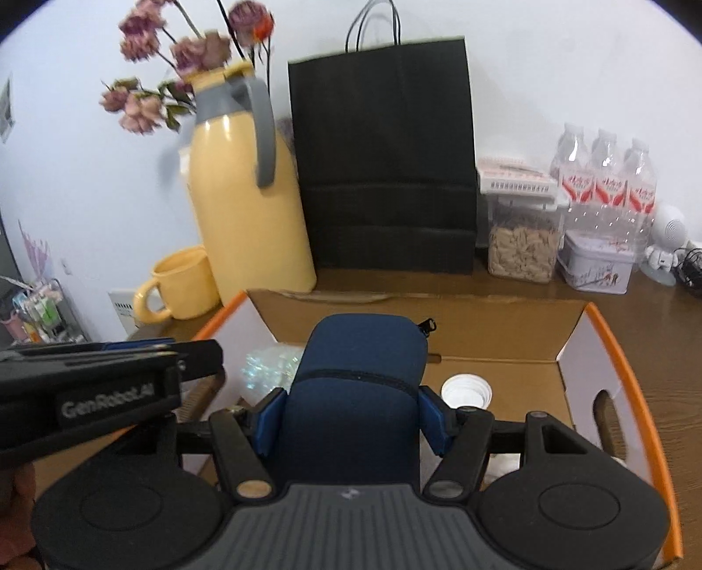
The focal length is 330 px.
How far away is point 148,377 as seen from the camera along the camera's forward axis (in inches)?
3.27

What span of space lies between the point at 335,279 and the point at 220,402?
26.8 centimetres

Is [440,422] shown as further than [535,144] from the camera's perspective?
No

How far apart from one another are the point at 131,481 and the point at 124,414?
0.088ft

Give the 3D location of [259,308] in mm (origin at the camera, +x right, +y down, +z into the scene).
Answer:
(-94, -8, 323)

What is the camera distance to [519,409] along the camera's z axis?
0.238 meters

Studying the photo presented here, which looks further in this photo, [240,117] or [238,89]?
[240,117]

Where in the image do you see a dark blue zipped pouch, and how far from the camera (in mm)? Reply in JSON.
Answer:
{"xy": [364, 350], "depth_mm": 151}

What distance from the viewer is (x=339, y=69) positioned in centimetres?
34.6

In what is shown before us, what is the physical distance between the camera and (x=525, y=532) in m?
0.040

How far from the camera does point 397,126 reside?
1.204ft

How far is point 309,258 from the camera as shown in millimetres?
434

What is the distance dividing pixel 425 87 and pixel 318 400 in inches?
15.16

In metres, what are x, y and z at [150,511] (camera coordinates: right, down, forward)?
(-0.036, 0.035, 0.043)

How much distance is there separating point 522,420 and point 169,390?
0.247 m

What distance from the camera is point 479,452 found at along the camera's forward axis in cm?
7.0

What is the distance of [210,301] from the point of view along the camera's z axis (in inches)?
17.16
